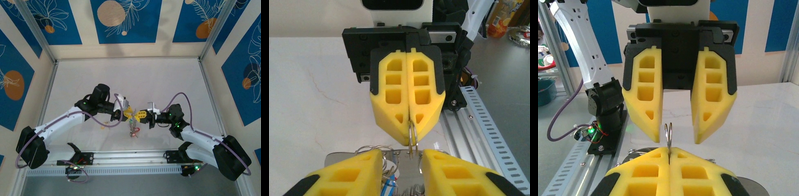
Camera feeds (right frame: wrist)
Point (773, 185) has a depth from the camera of 0.291 metres.
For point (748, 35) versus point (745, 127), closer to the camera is point (745, 127).
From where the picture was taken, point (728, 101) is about 0.103 metres away.
